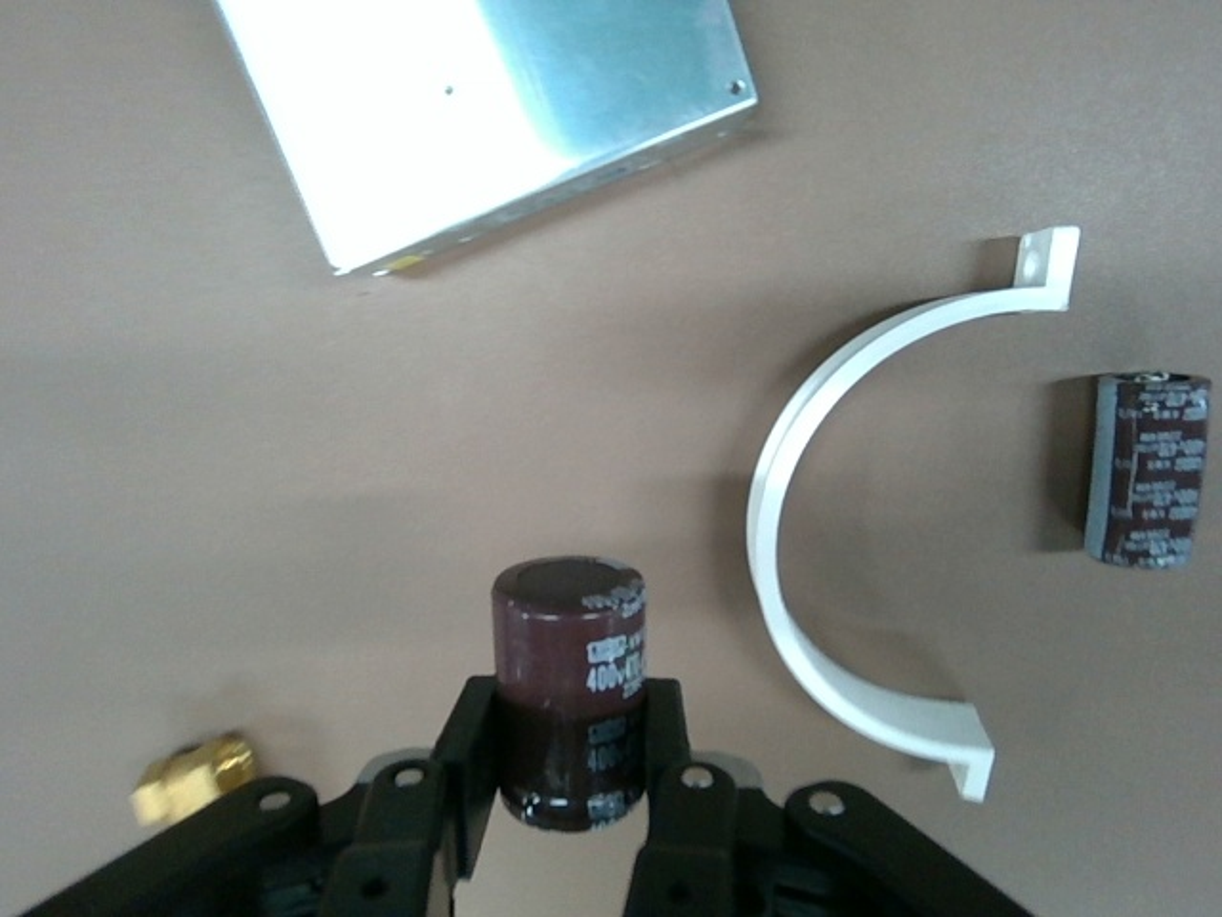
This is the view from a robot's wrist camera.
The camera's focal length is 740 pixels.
Going to the brass fitting after the dark brown capacitor, would the gripper head left or right? left
If the wrist camera were aimed at the brass fitting, which way should it pan to aim at the dark brown capacitor, left or right? right
Suppose you skip the brass fitting except when it is nearer the camera than the dark brown capacitor. Do you skip the brass fitting? yes
